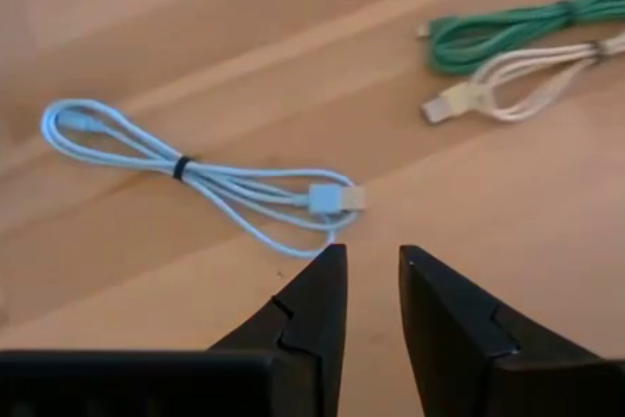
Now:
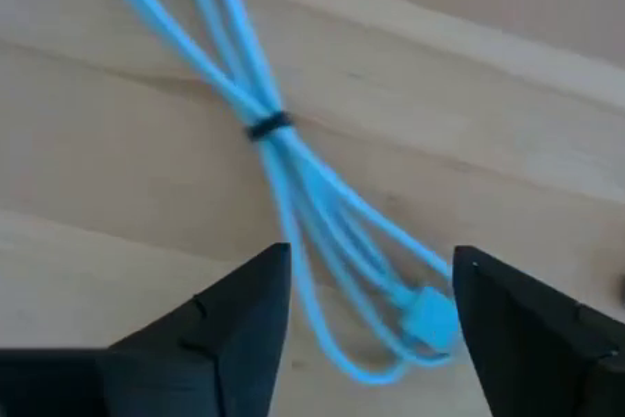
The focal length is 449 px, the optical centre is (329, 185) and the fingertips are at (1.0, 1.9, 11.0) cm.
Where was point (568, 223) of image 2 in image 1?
[366, 105]
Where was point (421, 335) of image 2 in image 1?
[322, 211]
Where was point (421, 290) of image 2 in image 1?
[309, 189]
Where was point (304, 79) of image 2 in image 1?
[188, 133]
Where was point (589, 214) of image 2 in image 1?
[374, 93]
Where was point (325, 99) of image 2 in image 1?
[202, 136]
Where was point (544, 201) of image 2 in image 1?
[345, 104]
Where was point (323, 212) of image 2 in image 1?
[236, 187]
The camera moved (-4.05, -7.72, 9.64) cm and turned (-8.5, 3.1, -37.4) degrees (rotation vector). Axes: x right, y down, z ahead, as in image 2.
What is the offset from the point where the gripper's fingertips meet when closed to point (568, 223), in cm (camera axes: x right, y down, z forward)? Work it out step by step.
Same point in image 1: (366, 105)
Lens distortion: small
Without the rotation = (366, 105) rotated by (8.5, -3.1, 37.4) degrees = (407, 72)
Shift in x = 407 - 568 = -161 px
Pixels from centre = 407 - 329 = 78 px
Depth = (focal length * move right - pixels from centre * move ahead) / shift = (449 * (-4.05) - 78 * 9.64) / (-161) = (-1818.45 - 751.92) / (-161) = -2570.37 / (-161) = 16.0 cm
Right of the camera = (x - centre x) * depth / focal length = (568 - 329) * 16.0 / 449 = 8.5 cm
Down from the camera = (y - centre y) * depth / focal length = (223 - 185) * 16.0 / 449 = 1.4 cm
From the fingertips = (right, down, depth) - fingertips = (8.5, 1.4, 16.0) - (1.0, 1.9, 11.0) = (7.5, -0.5, 5.0) cm
Between the fingers? no
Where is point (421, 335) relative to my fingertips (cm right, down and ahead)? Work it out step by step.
Same point in image 1: (322, 211)
Lens distortion: small
Without the rotation = (322, 211) rotated by (8.5, -3.1, 37.4) degrees = (306, 131)
Shift in y = 131 - 335 = -204 px
Pixels from centre = 131 - 185 = -54 px
Depth = (focal length * move down - pixels from centre * move ahead) / shift = (449 * (-7.72) - (-54) * 9.64) / (-204) = (-3466.28 - (-520.56)) / (-204) = -2945.72 / (-204) = 14.4 cm
Right of the camera = (x - centre x) * depth / focal length = (421 - 329) * 14.4 / 449 = 3.0 cm
Down from the camera = (y - centre y) * depth / focal length = (335 - 185) * 14.4 / 449 = 4.8 cm
From the fingertips = (right, down, depth) - fingertips = (3.0, 4.8, 14.4) - (1.0, 1.9, 11.0) = (2.0, 2.9, 3.4) cm
Between the fingers? no
